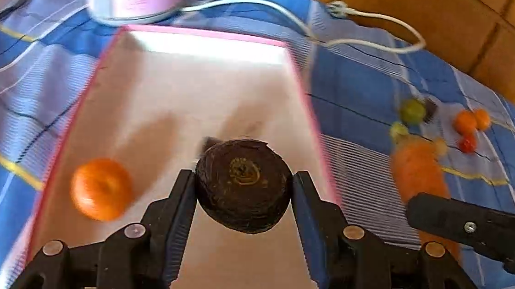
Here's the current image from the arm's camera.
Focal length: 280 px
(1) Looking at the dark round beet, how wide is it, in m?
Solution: 0.039
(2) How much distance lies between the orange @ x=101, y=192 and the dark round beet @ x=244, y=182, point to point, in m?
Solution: 0.090
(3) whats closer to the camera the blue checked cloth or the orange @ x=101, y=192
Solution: orange
